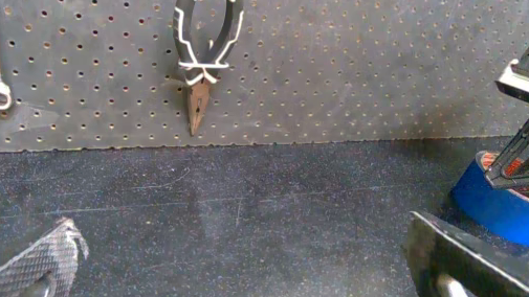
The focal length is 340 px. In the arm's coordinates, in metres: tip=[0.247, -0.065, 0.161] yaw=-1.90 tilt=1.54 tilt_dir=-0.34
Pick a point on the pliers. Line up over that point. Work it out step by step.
Pliers: at (201, 70)
Spot straight below the gripper: below the image
Error right in the image ≈ -0.034 m
Error up in the image ≈ 0.221 m
Image right, in the arm's axes = (cos(yaw), sin(yaw)) = (cos(-1.90), sin(-1.90)) = (-0.323, -0.946)
Image up, in the arm's axes = (-sin(yaw), cos(yaw)) = (0.946, -0.323)
Move = error right × image right + error up × image up = -0.034 × (-0.323, -0.946) + 0.221 × (0.946, -0.323) = (0.220, -0.039) m
New position = tip + move = (0.247, -0.065) + (0.220, -0.039) = (0.467, -0.104) m
Distance to move = √(0.220² + (-0.039)²) = 0.223 m
Lined up before moving (within 0.02 m)? 0.223 ≥ 0.02, so no
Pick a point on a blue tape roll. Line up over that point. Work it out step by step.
Blue tape roll: at (523, 220)
Spot straight below the gripper: below the image
Error right in the image ≈ 0.291 m
Error up in the image ≈ 0.179 m
Image right, in the arm's axes = (cos(yaw), sin(yaw)) = (cos(-1.90), sin(-1.90)) = (-0.323, -0.946)
Image up, in the arm's axes = (-sin(yaw), cos(yaw)) = (0.946, -0.323)
Move = error right × image right + error up × image up = 0.291 × (-0.323, -0.946) + 0.179 × (0.946, -0.323) = (0.075, -0.333) m
New position = tip + move = (0.247, -0.065) + (0.075, -0.333) = (0.322, -0.398) m
Distance to move = √(0.075² + (-0.333)²) = 0.341 m
Lined up before moving (within 0.02 m)? 0.341 ≥ 0.02, so no
